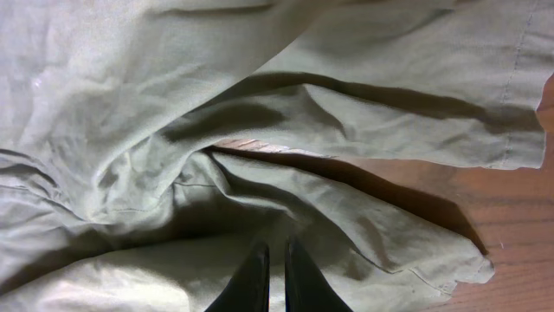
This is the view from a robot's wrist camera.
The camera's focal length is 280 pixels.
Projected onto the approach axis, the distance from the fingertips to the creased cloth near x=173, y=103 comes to 103mm.
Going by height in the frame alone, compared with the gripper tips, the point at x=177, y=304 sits lower.
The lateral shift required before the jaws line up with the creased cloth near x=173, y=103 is 64mm left.
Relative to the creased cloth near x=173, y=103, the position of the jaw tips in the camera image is lower.
